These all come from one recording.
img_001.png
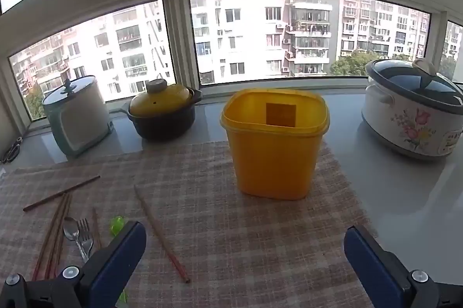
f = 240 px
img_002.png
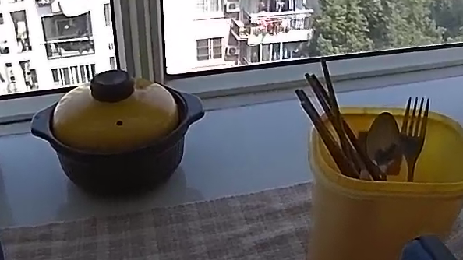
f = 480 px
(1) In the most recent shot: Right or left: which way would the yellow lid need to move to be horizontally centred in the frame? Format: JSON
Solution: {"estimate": "right"}
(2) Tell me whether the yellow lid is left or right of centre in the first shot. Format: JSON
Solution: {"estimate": "left"}
